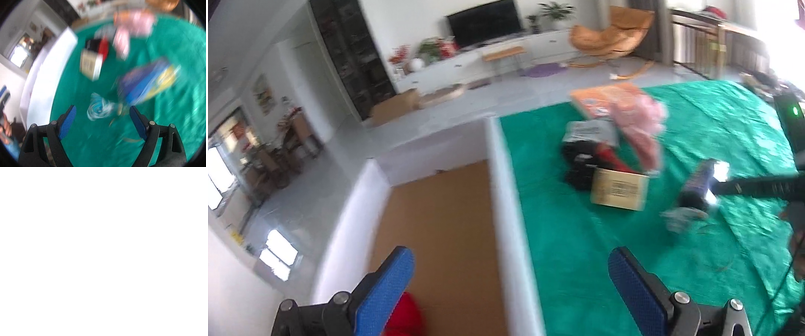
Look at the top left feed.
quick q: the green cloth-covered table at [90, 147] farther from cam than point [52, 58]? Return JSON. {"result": false}
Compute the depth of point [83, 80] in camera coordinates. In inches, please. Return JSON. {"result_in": 9.8}
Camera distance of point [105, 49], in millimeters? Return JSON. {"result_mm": 239}
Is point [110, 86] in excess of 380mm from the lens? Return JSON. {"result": false}
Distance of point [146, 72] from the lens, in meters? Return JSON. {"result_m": 0.117}
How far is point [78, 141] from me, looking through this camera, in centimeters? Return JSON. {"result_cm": 17.4}
